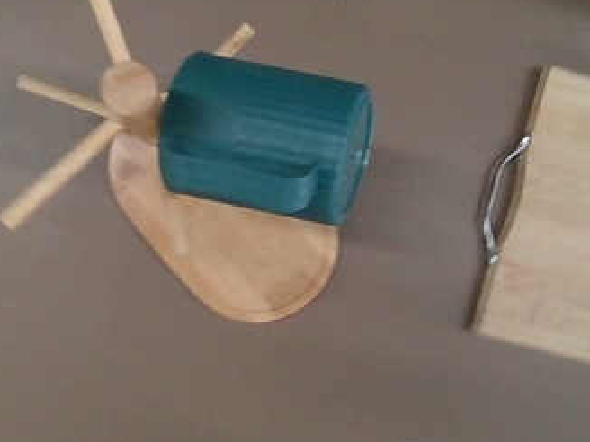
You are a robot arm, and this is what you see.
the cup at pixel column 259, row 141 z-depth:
32.7 cm
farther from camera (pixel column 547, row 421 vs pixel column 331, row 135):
pixel column 547, row 421
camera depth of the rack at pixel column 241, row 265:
59.3 cm
